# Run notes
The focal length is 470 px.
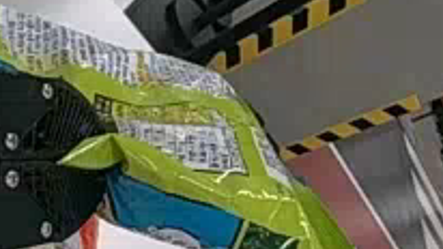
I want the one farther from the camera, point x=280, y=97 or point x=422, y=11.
point x=280, y=97
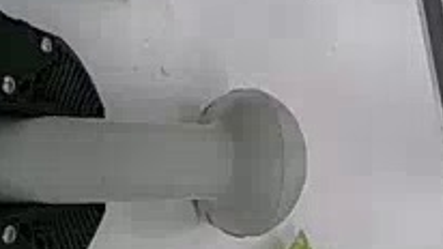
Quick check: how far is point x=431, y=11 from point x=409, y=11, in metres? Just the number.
2.52
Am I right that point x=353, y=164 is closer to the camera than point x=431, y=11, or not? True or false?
true
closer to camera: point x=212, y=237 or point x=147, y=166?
point x=147, y=166
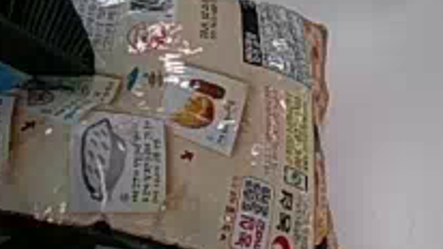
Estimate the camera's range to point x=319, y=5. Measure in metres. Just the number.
0.37
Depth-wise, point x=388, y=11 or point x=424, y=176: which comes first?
point x=424, y=176
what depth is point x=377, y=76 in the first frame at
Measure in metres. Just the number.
2.21
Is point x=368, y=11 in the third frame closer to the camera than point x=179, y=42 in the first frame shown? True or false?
true
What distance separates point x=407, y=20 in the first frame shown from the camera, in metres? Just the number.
2.03
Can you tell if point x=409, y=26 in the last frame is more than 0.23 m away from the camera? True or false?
true
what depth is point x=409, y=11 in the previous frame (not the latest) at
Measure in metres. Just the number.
0.51
